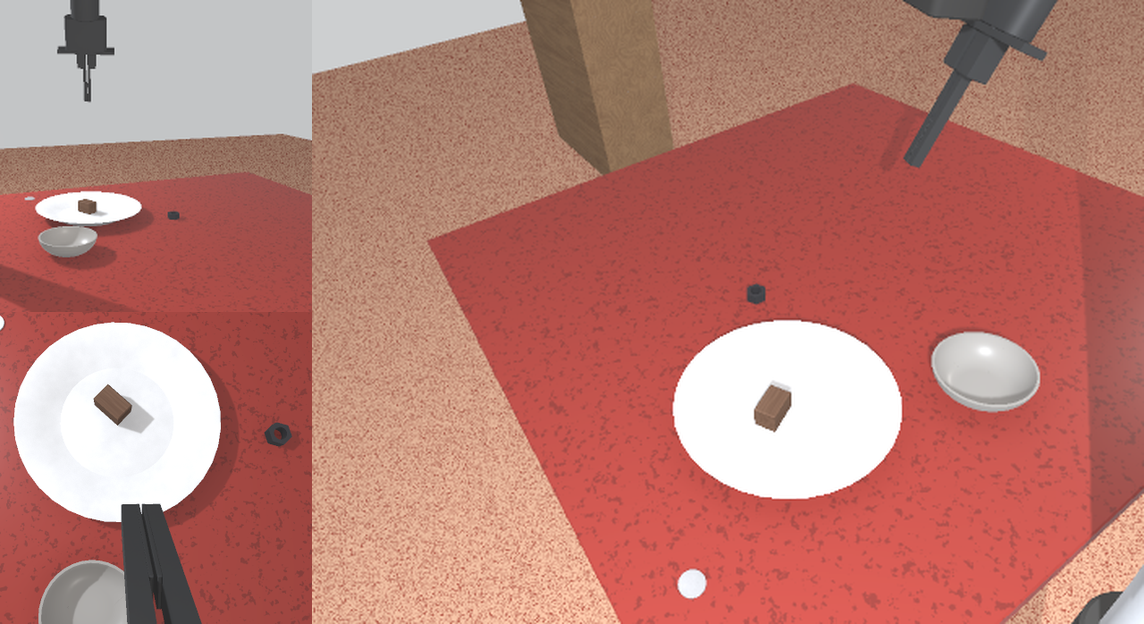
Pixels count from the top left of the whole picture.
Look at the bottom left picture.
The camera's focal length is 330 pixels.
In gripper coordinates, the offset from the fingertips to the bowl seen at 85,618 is 40 mm left, 231 mm down and 205 mm forward.
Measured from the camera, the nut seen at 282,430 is 417 mm away.
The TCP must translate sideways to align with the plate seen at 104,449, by 19 mm left.
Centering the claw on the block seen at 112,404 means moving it 8 mm left and 3 mm up.
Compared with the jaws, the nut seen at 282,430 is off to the right.
